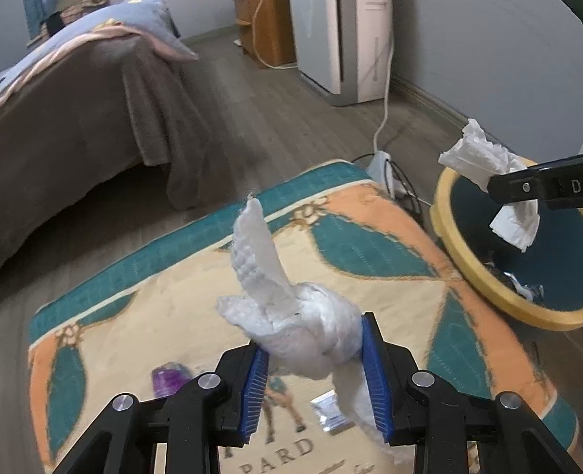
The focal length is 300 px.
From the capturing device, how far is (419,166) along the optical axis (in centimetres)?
73.2

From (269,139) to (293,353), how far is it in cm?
87.2

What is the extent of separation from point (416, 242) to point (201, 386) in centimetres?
26.3

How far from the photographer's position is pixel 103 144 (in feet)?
1.88

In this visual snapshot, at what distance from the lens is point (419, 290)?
0.25 m

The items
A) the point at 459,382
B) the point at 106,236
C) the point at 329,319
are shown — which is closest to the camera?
the point at 329,319

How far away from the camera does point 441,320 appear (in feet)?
0.75

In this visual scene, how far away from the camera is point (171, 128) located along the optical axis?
0.62 m

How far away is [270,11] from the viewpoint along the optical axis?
1.16 metres

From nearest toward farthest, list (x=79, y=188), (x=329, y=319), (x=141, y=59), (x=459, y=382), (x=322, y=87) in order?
1. (x=329, y=319)
2. (x=459, y=382)
3. (x=141, y=59)
4. (x=79, y=188)
5. (x=322, y=87)

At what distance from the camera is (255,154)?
33.50 inches

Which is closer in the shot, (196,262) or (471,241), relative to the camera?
(196,262)

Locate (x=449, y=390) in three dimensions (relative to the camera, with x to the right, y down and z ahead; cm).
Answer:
(4.2, 4.1, 6.3)

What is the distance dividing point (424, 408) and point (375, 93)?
1.13 m

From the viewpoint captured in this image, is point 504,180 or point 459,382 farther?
point 459,382

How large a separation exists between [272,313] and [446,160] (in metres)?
0.15

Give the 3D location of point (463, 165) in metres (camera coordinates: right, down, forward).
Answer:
(0.113, -0.049, 0.169)

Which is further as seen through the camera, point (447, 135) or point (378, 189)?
point (447, 135)

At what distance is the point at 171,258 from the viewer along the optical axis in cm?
31.7

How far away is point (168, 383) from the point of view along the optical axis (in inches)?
8.32

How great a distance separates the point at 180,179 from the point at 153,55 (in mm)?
322

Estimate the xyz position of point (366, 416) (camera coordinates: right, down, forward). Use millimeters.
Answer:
(31, 78, 109)

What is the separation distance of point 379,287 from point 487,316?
0.355ft
